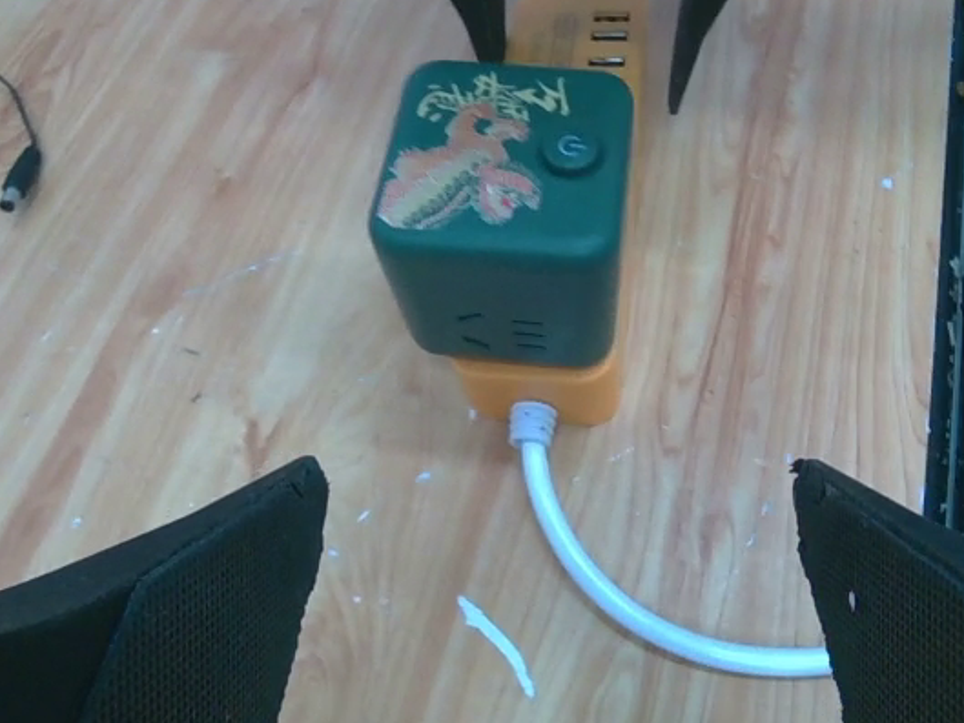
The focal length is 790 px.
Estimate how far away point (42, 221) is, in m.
0.30
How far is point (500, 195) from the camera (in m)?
0.17
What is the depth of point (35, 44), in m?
0.35
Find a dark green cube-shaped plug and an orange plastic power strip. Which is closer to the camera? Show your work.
Dark green cube-shaped plug: at (500, 197), depth ≈ 17.0 cm
Orange plastic power strip: at (582, 28), depth ≈ 29.7 cm
Compare the depths: 17.0 < 29.7
Answer: dark green cube-shaped plug
